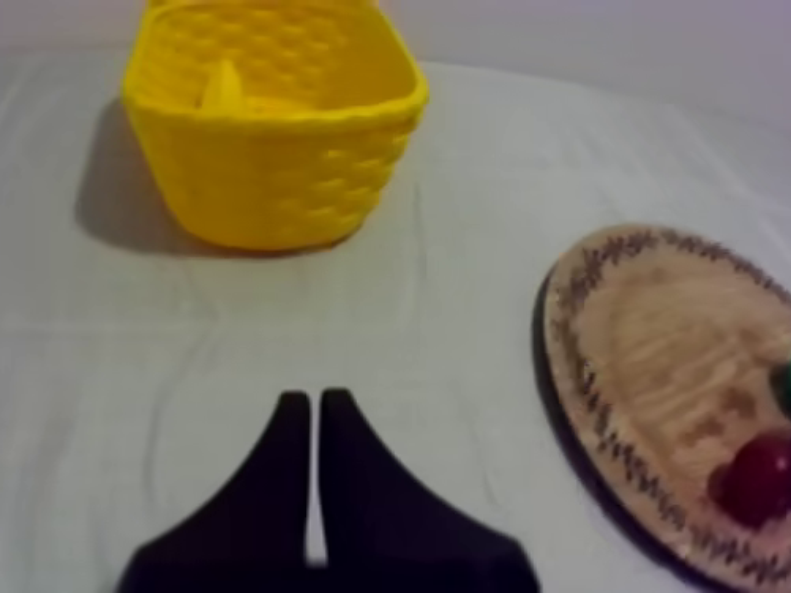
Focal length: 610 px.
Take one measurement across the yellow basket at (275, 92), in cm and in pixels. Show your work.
True size ≈ 17.5 cm
Edge pixels: (133, 125), (416, 125)
Size in pixels = 416 - 133 = 283 px
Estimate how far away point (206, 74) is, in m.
0.501
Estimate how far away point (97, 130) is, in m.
0.532
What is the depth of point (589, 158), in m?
0.577
